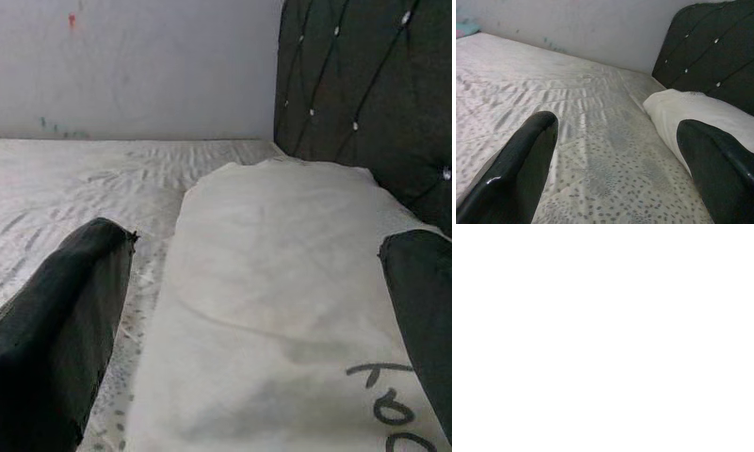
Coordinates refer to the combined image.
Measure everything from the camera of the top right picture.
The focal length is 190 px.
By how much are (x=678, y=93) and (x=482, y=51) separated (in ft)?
2.955

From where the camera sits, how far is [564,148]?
1.423 ft

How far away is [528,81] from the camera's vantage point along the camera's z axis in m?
0.719

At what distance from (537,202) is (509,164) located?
2.7 centimetres

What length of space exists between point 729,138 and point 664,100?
2.089ft

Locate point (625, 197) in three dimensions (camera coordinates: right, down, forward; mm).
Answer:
(33, 163, 361)

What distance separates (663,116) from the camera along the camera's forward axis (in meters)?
0.625

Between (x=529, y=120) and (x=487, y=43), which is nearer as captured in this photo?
(x=529, y=120)

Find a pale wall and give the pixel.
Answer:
(595, 32)

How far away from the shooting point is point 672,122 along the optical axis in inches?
22.53

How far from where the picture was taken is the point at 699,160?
0.083 meters

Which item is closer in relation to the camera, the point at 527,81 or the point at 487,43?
the point at 527,81

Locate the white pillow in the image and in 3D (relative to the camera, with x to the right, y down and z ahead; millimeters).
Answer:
[698, 112], at (255, 2, 536)

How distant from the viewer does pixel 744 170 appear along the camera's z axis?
60 millimetres

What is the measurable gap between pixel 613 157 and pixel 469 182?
283 millimetres

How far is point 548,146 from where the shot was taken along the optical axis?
87 millimetres

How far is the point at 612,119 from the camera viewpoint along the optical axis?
0.646 metres

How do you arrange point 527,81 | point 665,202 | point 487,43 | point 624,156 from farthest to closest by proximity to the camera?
point 487,43 > point 527,81 > point 624,156 > point 665,202

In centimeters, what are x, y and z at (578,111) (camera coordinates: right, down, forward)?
(-9.7, 0.1, 62.2)
